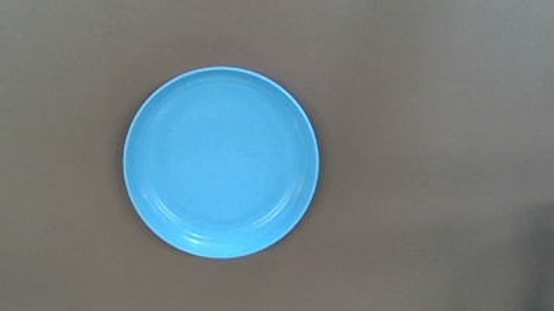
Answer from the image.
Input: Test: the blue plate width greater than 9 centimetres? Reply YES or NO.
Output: YES
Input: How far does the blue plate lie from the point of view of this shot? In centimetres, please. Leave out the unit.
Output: 57.3
